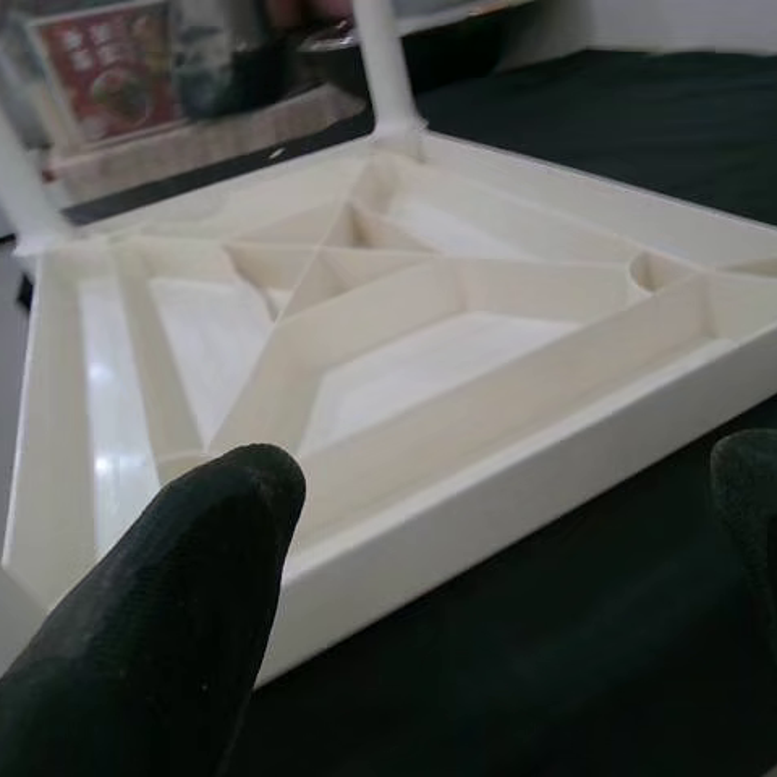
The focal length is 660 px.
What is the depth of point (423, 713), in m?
0.178
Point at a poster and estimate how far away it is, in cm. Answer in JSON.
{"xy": [106, 57], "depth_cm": 105.8}
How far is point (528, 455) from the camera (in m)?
0.205
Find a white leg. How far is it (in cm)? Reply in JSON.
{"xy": [400, 125], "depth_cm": 63.1}
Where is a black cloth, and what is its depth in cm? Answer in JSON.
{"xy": [602, 648], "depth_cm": 18.4}
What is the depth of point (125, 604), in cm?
6.1
